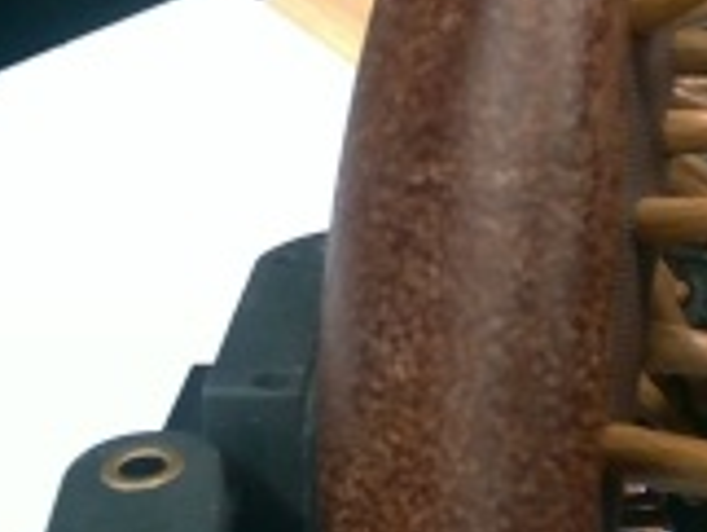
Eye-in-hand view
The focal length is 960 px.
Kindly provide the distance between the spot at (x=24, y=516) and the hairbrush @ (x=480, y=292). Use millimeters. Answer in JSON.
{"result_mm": 363}
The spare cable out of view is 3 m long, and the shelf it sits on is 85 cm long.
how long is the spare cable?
The spare cable is 3 m long.
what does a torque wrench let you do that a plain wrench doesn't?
It lets you tighten a fastener to a set torque.
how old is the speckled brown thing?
Can't tell its age from a photo.
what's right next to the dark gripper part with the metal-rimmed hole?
The brown speckled, curved object is right next to it.
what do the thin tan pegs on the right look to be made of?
wood, by the look of it
